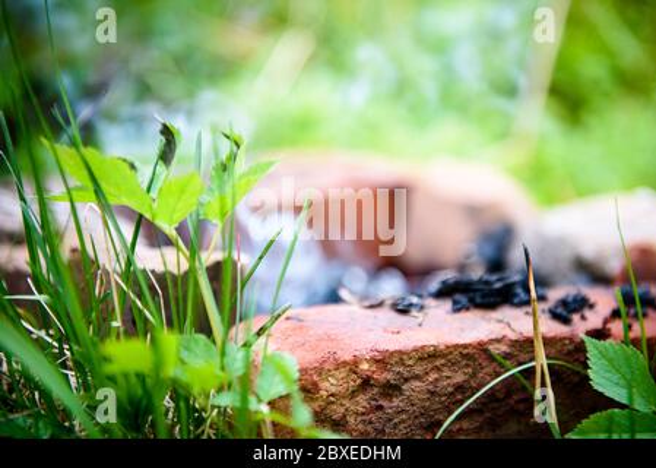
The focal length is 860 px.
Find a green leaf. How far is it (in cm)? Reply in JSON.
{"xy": [105, 176], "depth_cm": 45.3}
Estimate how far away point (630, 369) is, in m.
0.492
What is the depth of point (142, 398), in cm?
44.6
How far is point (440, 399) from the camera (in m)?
0.539
